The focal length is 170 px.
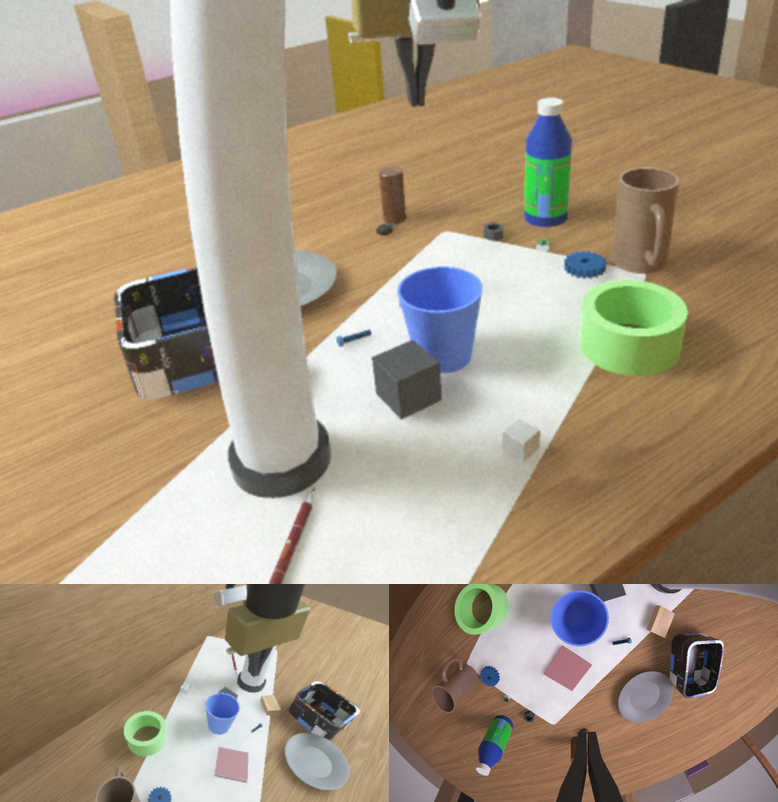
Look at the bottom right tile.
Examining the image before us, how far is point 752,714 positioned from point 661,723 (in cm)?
57.1

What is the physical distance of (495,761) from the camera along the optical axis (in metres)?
0.310

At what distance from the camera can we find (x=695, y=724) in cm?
46.8

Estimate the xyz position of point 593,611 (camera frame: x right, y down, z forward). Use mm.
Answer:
(18, -149, 279)

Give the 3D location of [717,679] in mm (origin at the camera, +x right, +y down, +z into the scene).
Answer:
(320, -33, 307)

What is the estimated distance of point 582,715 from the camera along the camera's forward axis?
1.363 ft

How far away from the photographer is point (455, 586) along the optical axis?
23.2cm

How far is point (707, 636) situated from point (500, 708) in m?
0.528

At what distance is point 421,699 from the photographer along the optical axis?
0.363 m

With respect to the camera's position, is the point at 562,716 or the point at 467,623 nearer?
the point at 467,623

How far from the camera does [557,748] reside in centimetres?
47.3

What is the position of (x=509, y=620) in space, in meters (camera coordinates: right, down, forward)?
(-0.147, -0.146, 0.289)

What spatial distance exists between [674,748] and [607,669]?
1.347 ft

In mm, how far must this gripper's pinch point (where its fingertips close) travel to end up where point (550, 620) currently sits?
261

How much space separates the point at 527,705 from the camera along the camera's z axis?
15.45 inches

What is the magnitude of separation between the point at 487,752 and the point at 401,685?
456mm

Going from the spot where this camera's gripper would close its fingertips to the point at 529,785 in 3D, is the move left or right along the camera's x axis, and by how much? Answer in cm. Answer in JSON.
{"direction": "left", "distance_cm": 22.5}

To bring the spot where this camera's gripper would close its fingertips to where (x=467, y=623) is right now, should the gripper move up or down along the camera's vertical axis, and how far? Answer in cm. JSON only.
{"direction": "up", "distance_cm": 16.8}

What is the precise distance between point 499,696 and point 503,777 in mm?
408

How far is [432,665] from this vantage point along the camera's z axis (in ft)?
1.034

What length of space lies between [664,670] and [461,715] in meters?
0.571

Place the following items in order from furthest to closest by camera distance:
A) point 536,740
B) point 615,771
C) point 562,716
point 615,771
point 536,740
point 562,716

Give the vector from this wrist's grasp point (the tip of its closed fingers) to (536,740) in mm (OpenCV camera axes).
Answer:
(-138, 103, 340)

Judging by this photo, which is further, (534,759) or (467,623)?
(534,759)

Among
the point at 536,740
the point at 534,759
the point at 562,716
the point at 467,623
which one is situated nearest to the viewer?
the point at 467,623

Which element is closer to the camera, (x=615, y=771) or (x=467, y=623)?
(x=467, y=623)

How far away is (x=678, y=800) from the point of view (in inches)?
67.53
